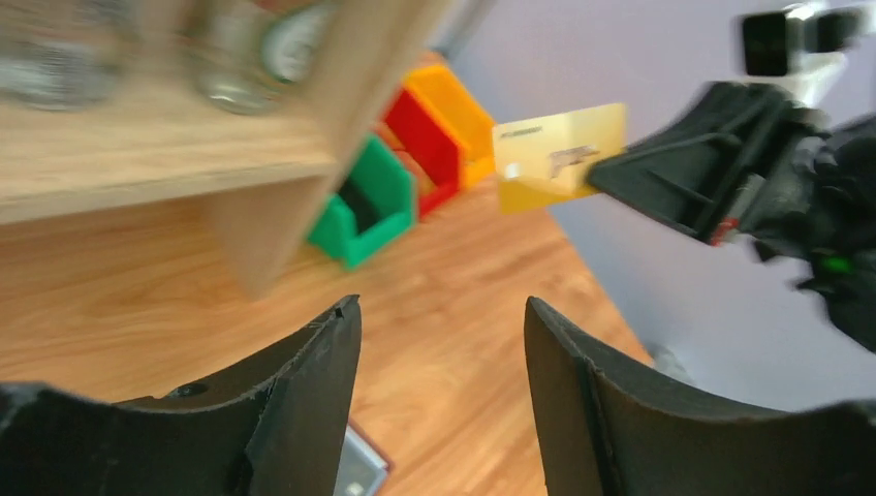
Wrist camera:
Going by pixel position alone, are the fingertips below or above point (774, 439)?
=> above
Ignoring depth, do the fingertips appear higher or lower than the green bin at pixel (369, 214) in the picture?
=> lower
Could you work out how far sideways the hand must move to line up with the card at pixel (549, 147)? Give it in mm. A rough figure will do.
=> right: 61 mm
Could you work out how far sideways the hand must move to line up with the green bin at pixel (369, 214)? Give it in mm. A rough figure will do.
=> left: 94 mm
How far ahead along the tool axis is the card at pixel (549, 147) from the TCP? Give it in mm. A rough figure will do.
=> 131 mm
